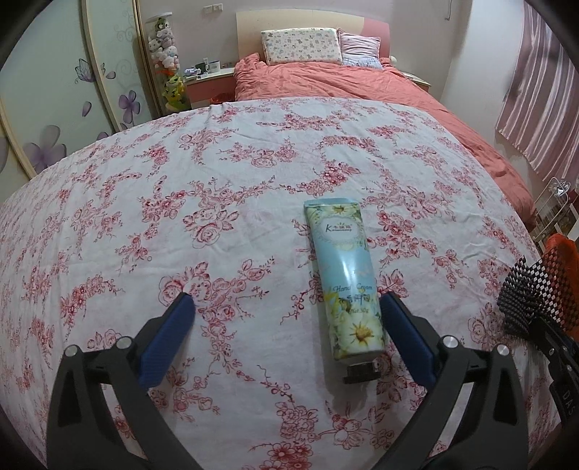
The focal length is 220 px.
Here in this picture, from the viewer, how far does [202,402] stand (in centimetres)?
8.1

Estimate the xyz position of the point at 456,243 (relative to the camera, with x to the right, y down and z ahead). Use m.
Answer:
(0.128, 0.005, 0.135)

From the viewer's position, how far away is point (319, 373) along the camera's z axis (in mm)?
92

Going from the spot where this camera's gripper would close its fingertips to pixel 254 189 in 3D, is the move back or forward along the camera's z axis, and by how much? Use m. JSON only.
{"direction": "forward", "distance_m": 0.032}

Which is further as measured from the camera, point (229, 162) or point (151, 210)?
point (229, 162)

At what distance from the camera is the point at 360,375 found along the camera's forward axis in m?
0.08

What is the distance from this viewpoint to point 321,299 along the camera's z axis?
115 millimetres

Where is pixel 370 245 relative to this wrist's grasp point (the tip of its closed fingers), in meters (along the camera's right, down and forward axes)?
(0.052, -0.029, 0.004)

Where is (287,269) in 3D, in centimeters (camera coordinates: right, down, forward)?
(-0.1, 1.8, 12.6)

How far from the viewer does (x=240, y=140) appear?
20.5 centimetres

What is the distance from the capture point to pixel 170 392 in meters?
0.08

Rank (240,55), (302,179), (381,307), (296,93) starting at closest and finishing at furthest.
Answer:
(381,307), (302,179), (296,93), (240,55)

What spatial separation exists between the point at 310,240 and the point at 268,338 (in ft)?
0.21

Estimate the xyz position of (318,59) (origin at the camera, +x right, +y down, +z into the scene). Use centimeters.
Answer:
(24.7, -145.7, 139.1)

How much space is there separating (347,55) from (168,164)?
2.05m

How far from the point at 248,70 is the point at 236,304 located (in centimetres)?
166.2

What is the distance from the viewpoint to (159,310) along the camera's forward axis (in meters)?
0.11

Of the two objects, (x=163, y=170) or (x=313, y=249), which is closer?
(x=313, y=249)

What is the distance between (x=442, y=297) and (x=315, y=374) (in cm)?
9.1

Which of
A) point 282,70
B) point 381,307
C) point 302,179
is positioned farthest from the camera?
point 282,70

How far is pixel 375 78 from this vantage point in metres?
1.25

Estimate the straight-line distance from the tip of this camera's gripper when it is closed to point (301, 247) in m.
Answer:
0.03

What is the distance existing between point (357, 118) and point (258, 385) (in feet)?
0.94

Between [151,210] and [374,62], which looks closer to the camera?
[151,210]

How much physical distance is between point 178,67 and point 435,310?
2.21 m

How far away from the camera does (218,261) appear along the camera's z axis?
5.03 inches

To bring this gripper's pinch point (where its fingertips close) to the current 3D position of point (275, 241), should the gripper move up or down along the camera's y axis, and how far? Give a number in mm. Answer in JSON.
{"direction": "up", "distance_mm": 32}
